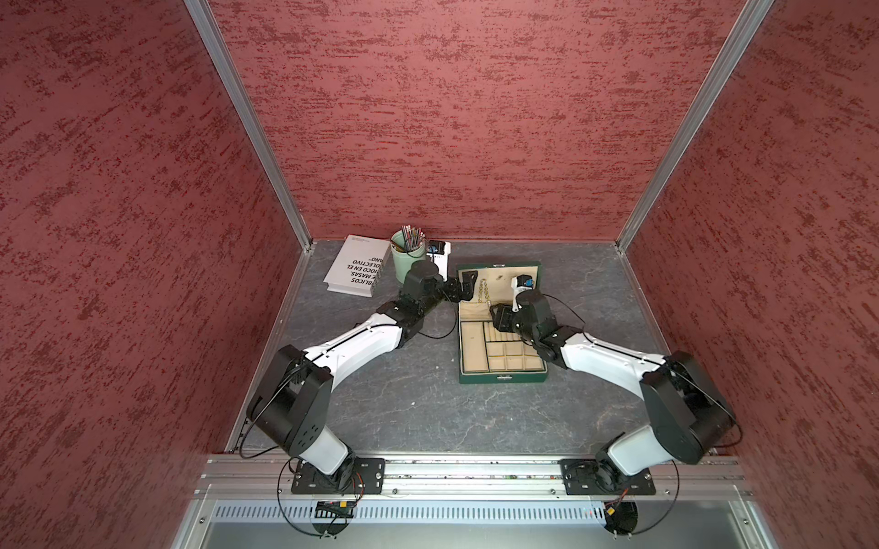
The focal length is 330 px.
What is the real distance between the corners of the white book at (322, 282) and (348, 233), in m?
0.21
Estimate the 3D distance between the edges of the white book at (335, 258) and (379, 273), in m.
0.16
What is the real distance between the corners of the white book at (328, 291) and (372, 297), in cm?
15.6
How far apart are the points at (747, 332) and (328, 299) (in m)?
1.12
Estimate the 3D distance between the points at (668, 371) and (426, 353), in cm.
61.0
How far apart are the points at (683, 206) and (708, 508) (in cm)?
77.1
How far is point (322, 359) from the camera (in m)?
0.48
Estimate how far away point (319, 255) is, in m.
1.20
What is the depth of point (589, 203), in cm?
114.5
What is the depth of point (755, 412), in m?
0.73
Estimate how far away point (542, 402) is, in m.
0.87
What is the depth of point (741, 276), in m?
0.77
